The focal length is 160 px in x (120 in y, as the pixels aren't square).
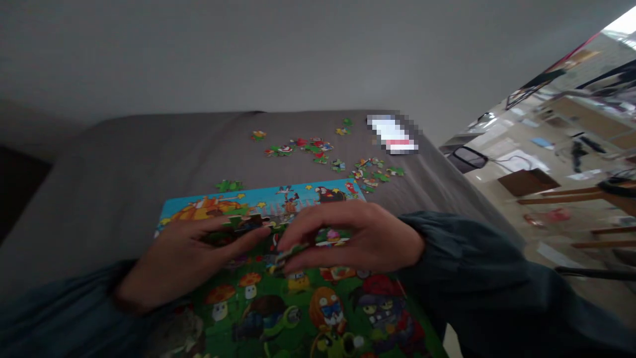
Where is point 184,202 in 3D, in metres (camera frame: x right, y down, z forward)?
(-0.202, 0.045, 0.233)

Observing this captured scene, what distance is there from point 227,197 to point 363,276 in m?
0.242

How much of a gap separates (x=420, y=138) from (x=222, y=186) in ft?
1.518

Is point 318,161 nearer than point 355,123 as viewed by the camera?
Yes

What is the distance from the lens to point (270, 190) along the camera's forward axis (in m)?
0.265

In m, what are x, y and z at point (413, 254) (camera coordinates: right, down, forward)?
(0.073, 0.079, 0.127)

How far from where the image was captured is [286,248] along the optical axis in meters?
0.109

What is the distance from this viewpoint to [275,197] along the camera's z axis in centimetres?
25.9

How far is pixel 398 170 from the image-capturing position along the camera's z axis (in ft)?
1.094

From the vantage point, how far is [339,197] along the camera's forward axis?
0.273 meters

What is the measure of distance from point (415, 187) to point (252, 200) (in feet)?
0.990

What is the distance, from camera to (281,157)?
308mm

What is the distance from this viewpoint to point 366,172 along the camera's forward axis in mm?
318

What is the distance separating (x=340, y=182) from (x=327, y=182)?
0.025 metres

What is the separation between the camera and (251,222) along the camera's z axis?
15.9 cm

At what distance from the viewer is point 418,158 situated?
14.31 inches

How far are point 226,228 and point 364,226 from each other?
13.1 centimetres

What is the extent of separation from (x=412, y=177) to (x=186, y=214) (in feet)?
1.298

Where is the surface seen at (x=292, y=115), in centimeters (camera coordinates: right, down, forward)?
(-7.4, -21.3, 39.5)
